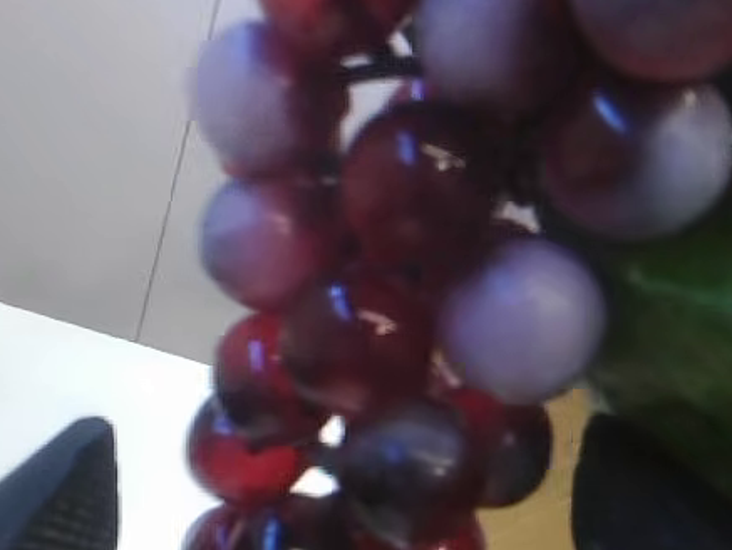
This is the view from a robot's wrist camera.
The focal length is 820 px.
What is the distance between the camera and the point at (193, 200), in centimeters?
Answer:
122.9 cm.
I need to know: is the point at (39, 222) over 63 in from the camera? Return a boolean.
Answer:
False
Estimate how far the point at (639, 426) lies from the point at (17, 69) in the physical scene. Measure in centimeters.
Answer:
121.0 cm.
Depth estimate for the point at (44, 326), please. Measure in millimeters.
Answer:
698 mm.
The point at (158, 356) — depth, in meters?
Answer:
0.714 m.
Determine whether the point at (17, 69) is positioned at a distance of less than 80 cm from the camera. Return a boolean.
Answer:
False
